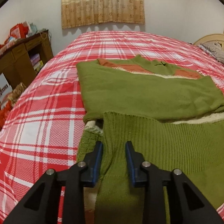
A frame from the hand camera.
The surface at x=179, y=187 and the green sweater at pixel x=144, y=96 sit about 14.1 cm from each other.
The image puts the green sweater at pixel x=144, y=96 at a depth of 16.4 cm.
Between the surface at x=202, y=128 and the surface at x=81, y=29, the one lying at greater depth is the surface at x=81, y=29.
Of the surface at x=136, y=52 and the surface at x=179, y=187, nearest the camera position is the surface at x=179, y=187.
In camera coordinates, the surface at x=125, y=115 has a depth of 13.1 cm.
The surface at x=33, y=150 has a depth from the camera of 11.5 cm.
Between the surface at x=33, y=150 and the surface at x=202, y=128, the distance is 27.3 cm.
Between the surface at x=46, y=95 and the surface at x=81, y=29, the distance is 201.8 cm.
